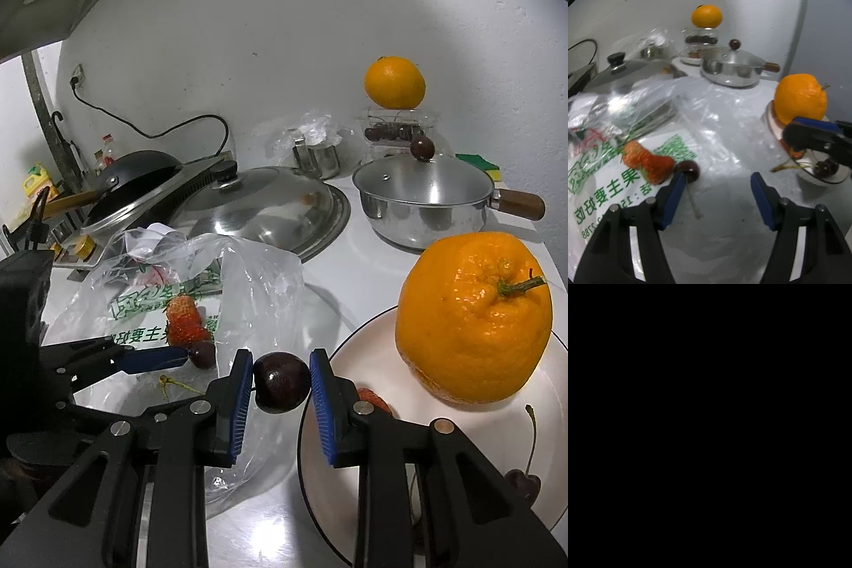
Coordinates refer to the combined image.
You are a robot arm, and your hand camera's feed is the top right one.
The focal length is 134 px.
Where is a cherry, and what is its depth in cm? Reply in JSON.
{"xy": [688, 174], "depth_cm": 13.0}
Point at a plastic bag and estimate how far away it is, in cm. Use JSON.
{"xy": [635, 135], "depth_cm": 15.9}
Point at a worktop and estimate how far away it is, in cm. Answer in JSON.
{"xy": [739, 223], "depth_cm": 11.7}
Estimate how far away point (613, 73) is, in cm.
18.1
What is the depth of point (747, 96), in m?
0.278
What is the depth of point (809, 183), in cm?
15.3
